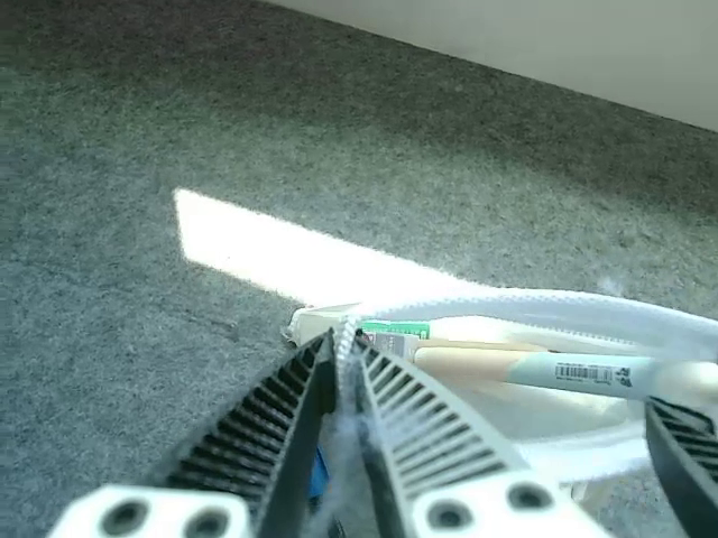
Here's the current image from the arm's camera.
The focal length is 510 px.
Question: Given 0.2 meters, is the point at 177,248 nearer the camera than that? (yes/no)
Answer: No.

Question: Which one is closer to the lens, the point at 45,291 or the point at 377,121, in this image?
Answer: I'd say the point at 45,291.

Question: If you stretched a string from the point at 45,291 straight to the point at 627,177, how long would it be?
Answer: Roughly 0.420 meters.

Question: please estimate depth for the point at 145,188
Answer: Somewhere near 0.358 meters.

Question: Is distance camera to the point at 286,226 smaller than 0.22 meters? (yes/no)
Answer: No.

Question: Tell me how far into the scene the point at 627,177 sits, measured from the camera.
Answer: Depth: 0.394 meters.

